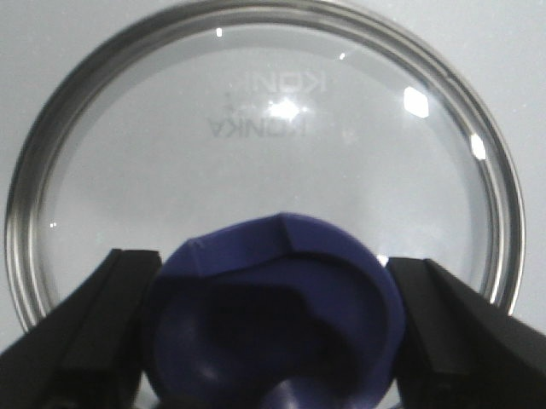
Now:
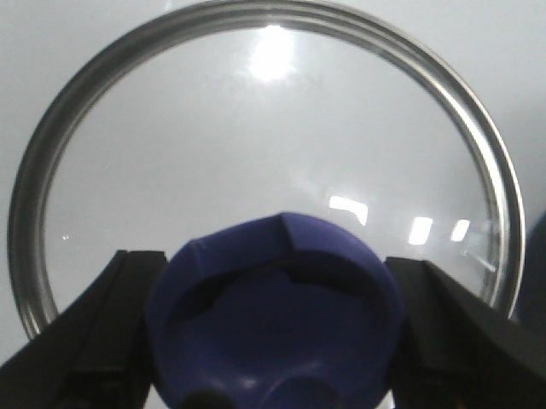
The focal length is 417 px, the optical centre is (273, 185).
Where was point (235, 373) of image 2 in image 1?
moved
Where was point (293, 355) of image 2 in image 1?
moved
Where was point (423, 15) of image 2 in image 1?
out of view
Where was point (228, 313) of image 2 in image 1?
moved
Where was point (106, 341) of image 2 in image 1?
on the gripper
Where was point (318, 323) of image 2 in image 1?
moved
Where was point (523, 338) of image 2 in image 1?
on the gripper
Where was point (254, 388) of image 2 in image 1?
moved
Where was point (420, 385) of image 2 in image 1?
on the gripper
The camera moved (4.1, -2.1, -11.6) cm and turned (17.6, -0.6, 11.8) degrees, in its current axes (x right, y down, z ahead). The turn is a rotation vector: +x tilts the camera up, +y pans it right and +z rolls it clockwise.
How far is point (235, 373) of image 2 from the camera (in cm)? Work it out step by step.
In image 1: it moved, so can't triangulate
Depth by eye ≈ 8.3 cm
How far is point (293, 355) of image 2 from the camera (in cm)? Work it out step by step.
In image 1: it moved, so can't triangulate
Depth by eye ≈ 8.5 cm
